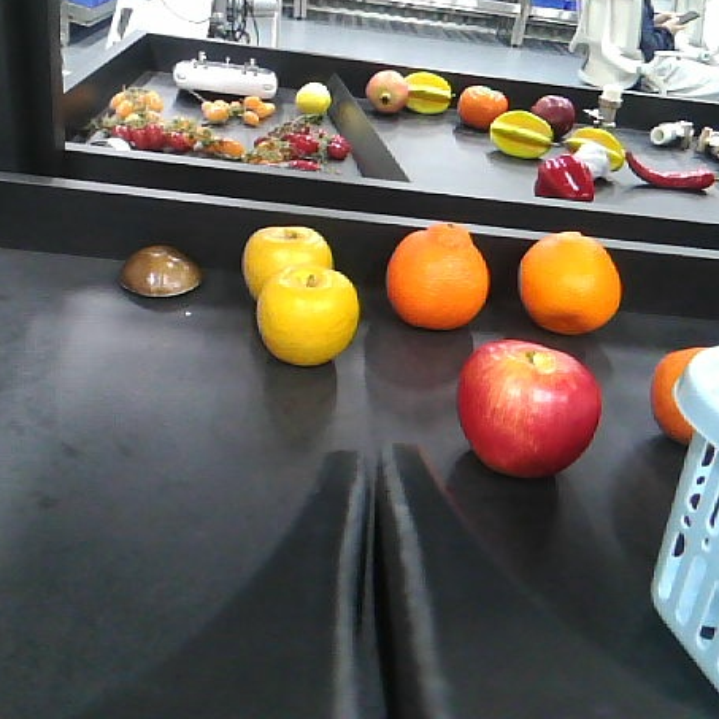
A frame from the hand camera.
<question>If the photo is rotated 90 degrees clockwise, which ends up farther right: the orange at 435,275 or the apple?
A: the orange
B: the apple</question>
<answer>A: the orange</answer>
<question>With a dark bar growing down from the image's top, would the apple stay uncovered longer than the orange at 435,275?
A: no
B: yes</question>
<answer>B: yes</answer>
